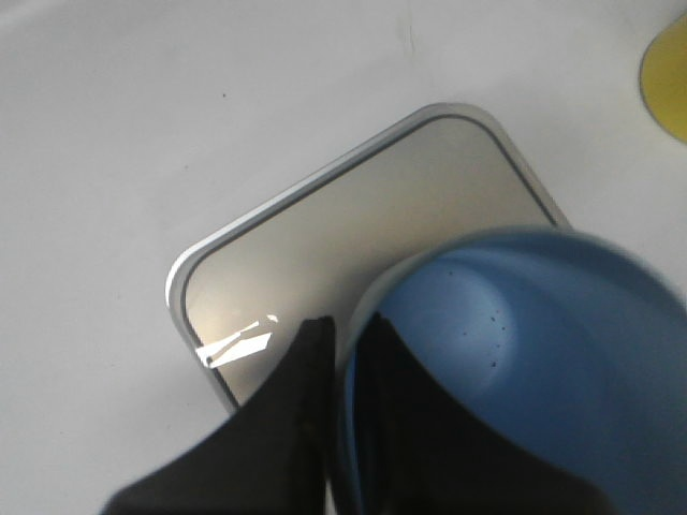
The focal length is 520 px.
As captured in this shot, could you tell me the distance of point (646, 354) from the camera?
152 millimetres

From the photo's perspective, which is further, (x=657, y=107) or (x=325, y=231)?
(x=657, y=107)

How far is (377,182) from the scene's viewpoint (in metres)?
0.19

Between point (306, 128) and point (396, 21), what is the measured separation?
0.07 m

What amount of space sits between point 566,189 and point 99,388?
0.712 feet

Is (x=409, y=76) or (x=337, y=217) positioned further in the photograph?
(x=409, y=76)

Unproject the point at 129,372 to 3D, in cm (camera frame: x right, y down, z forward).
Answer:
(-8.7, 5.7, 21.6)

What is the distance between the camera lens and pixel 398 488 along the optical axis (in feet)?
0.20

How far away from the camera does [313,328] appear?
11.7cm

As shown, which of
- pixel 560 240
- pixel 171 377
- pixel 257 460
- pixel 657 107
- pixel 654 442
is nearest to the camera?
pixel 257 460

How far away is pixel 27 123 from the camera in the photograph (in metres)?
0.23

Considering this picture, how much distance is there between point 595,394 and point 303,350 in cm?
10.2

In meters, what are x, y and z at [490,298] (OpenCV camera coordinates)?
(0.049, 0.022, 0.179)

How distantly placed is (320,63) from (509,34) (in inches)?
3.57

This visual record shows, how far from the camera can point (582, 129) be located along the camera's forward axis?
245mm

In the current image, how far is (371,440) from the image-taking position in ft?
0.29

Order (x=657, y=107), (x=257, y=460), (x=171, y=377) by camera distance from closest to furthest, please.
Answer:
(x=257, y=460), (x=171, y=377), (x=657, y=107)

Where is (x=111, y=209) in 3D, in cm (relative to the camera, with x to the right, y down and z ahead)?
(-9.9, -1.0, 22.4)

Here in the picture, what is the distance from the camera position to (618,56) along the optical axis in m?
0.25

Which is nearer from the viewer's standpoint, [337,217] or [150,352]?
[337,217]

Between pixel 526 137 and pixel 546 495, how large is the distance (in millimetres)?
207

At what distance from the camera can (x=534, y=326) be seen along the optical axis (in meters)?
0.17
